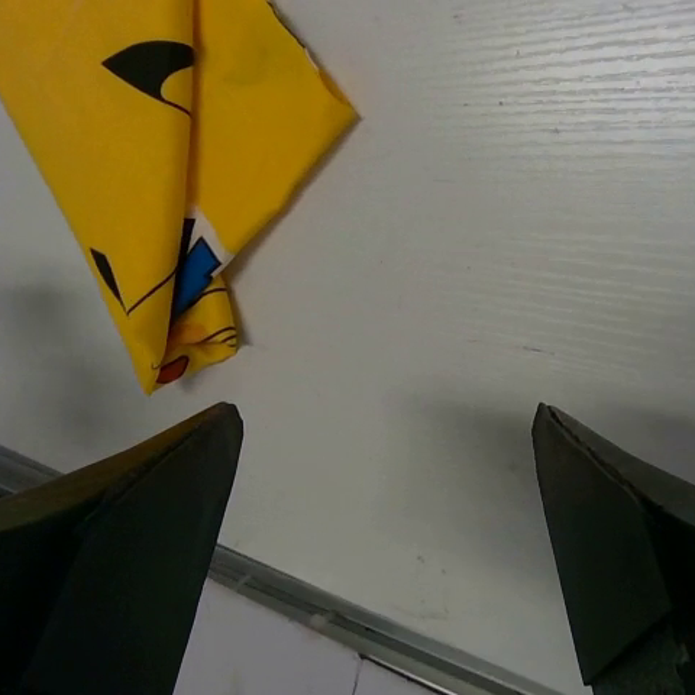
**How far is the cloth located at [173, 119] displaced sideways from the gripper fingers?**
0.106 metres to the left or so.

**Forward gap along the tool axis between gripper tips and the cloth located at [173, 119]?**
Something like 0.170 metres.

